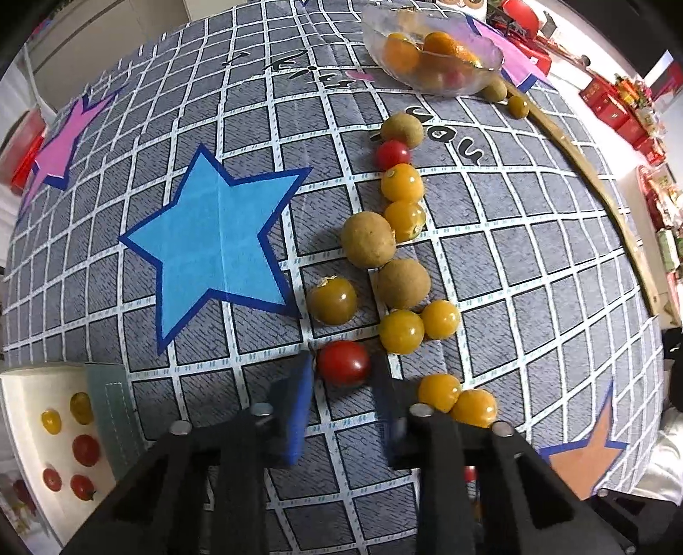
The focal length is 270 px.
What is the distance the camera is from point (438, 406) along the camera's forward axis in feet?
0.35

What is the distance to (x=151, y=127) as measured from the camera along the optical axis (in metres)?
0.16

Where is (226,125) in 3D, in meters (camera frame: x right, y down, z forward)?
(-0.082, -0.110, 0.158)

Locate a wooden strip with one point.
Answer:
(601, 197)

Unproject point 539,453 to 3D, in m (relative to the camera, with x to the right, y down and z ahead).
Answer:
(0.132, 0.114, 0.112)

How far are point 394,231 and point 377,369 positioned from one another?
0.209 feet

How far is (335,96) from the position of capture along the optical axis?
0.546 feet

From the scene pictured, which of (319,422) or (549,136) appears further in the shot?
(549,136)

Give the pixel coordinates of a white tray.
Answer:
(17,410)

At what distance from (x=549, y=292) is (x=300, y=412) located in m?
0.17

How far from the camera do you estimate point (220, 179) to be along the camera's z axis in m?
0.15

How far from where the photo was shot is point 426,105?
17.0cm

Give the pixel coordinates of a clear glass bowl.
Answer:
[431, 57]

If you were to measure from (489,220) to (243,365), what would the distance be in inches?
6.45

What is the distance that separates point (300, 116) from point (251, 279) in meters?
0.12

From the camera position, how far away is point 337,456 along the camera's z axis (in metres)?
0.11

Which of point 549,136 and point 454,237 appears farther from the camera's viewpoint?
point 549,136

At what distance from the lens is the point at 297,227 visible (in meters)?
0.14

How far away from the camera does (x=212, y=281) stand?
132mm

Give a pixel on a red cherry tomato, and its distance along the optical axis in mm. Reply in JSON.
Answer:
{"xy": [344, 362], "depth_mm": 109}

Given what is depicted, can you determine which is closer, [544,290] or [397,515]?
[397,515]
